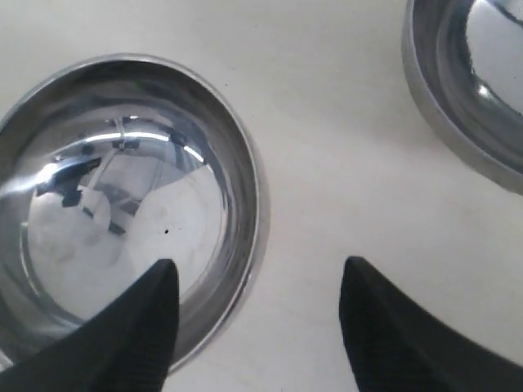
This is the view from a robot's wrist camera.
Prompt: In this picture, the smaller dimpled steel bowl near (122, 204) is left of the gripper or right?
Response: Left.

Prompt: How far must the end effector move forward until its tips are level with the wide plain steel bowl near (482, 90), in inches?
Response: About 4.1 in.

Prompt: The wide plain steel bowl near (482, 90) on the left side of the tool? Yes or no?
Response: No.

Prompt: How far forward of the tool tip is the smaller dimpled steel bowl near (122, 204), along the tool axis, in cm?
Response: About 11.3 cm.

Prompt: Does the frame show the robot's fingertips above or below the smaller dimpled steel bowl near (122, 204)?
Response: Below.

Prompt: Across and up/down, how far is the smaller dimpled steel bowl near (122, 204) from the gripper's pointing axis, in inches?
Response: Left by 3.0 in, then down by 0.9 in.

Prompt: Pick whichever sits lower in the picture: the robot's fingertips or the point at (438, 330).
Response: The point at (438, 330).

